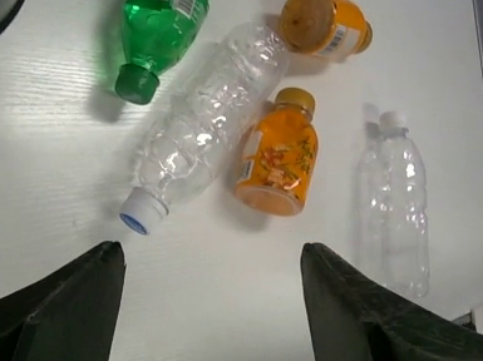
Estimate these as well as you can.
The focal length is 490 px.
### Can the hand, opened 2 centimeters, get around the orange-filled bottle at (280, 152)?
no

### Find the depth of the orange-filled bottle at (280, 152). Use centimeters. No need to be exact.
about 43 centimeters

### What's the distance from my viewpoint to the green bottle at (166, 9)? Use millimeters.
about 365 millimeters

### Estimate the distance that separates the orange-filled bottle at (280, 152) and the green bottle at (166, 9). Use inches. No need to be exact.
about 6 inches

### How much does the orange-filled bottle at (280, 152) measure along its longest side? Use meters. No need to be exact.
about 0.12 meters

